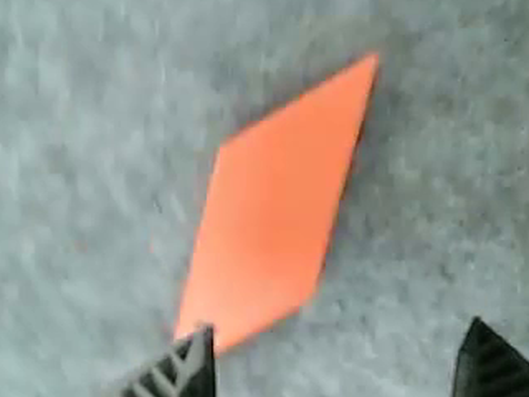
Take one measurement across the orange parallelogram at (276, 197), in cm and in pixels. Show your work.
Actual size ≈ 2.5 cm
Edge pixels: (211, 179), (336, 214)
Apparent size = √((336 − 211)² + (214 − 179)²) = 130 px
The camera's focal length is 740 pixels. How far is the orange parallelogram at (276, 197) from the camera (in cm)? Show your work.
Distance = focal length × actual size / apparent size = 740 × 2.5 / 130 = 14.2 cm
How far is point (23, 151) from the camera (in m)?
0.152
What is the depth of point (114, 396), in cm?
10.3
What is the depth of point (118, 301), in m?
0.158
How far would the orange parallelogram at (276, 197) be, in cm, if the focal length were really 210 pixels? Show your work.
Distance = focal length × actual size / apparent size = 210 × 2.5 / 130 = 4.0 cm
